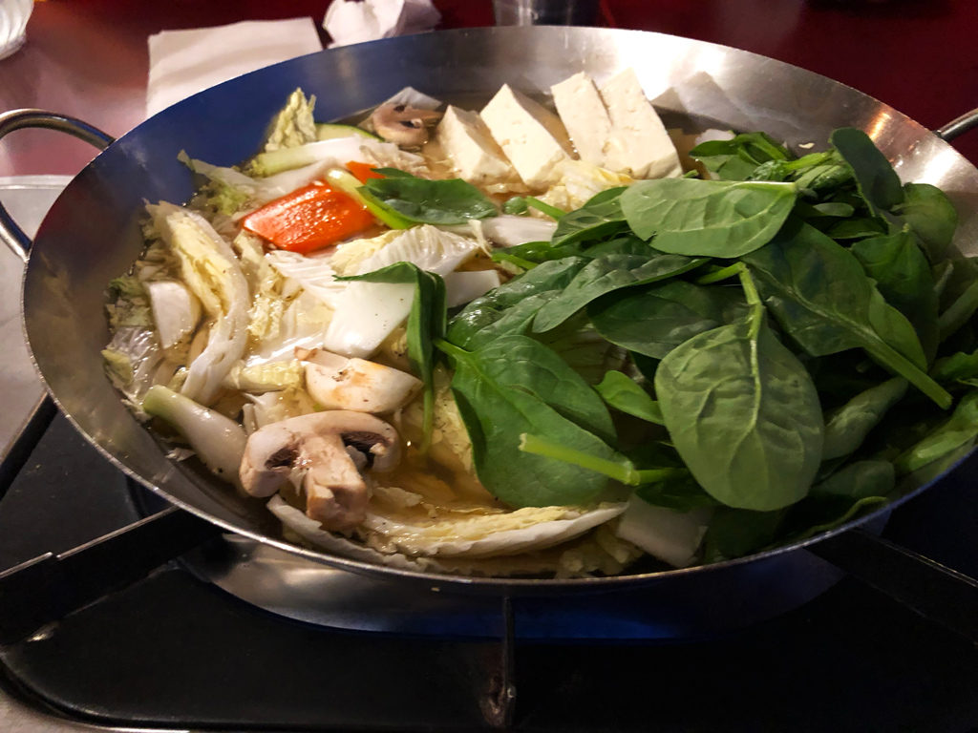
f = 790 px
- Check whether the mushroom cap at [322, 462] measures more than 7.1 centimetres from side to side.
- No
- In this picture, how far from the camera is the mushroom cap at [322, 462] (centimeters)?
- Roughly 24.7 centimetres
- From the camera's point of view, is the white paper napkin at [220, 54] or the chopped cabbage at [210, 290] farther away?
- The white paper napkin
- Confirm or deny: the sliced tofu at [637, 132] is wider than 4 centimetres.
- No
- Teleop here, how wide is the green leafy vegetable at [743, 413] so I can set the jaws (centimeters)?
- Roughly 5.1 centimetres
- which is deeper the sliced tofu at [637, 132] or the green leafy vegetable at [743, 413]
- The sliced tofu
